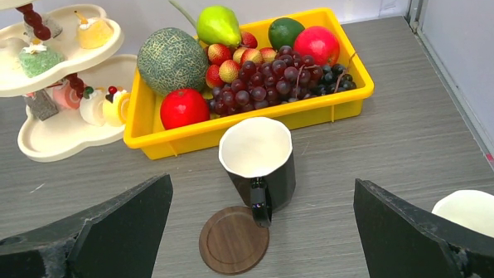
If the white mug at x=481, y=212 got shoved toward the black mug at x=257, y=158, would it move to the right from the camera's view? no
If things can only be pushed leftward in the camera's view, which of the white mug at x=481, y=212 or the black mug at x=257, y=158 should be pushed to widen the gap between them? the black mug
